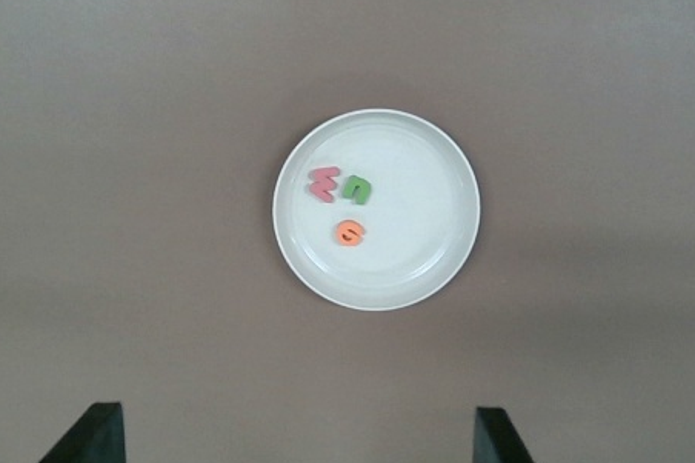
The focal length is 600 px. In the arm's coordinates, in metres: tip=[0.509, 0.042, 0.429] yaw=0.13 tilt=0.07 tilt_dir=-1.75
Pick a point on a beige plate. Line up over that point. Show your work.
Beige plate: pixel (426, 217)
Where the gripper would land: (336, 186)
Error right in the picture ~ 0.089 m
Error up in the picture ~ -0.033 m
Picture right, in the arm's axes = (cos(yaw), sin(yaw)) = (cos(0.13), sin(0.13)) = (0.992, 0.130)
Picture up, in the arm's axes = (-sin(yaw), cos(yaw)) = (-0.130, 0.992)
Move = error right * picture right + error up * picture up = 0.089 * (0.992, 0.130) + (-0.033) * (-0.130, 0.992) = (0.093, -0.021) m
Target = tip + move = (0.509, 0.042) + (0.093, -0.021) = (0.602, 0.021) m
Length of the move = sqrt(0.093**2 + (-0.021)**2) = 0.095 m
Lined up to begin with (within 0.02 m)? 0.095 >= 0.02, so no
